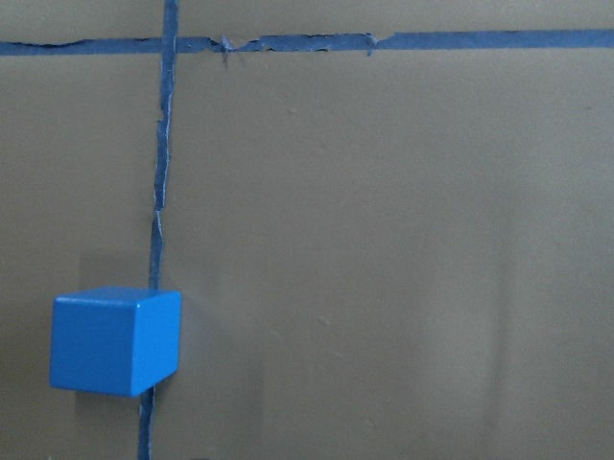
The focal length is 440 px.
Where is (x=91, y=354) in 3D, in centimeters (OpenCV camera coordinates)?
(-11.2, 6.5, 22.9)

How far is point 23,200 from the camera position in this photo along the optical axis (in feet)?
0.964

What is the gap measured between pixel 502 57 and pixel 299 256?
0.525 feet

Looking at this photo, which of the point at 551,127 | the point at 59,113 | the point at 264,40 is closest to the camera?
the point at 551,127

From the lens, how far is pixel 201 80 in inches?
10.81

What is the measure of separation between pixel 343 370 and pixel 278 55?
0.629 feet

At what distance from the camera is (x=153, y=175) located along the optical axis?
27.9 cm

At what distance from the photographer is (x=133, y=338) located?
22.6cm

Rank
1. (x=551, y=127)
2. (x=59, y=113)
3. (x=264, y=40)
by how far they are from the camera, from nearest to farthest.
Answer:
(x=551, y=127) < (x=264, y=40) < (x=59, y=113)

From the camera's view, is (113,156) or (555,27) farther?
(113,156)

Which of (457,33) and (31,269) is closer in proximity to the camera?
(457,33)

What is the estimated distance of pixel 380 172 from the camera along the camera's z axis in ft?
0.843

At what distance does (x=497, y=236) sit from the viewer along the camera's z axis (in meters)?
0.247

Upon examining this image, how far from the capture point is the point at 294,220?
26.5cm

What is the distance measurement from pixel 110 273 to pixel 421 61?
230 millimetres

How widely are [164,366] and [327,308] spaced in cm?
10.0

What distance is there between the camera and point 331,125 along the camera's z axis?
0.858 feet

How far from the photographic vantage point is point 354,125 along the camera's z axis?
25.9 cm

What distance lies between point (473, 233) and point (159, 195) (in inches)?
7.46

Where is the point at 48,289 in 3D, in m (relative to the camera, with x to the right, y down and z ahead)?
(-0.170, 0.040, 0.290)

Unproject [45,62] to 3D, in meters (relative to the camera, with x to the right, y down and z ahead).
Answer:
(-0.173, -0.110, 0.292)

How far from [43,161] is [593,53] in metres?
0.337

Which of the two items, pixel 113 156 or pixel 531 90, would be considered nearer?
pixel 531 90
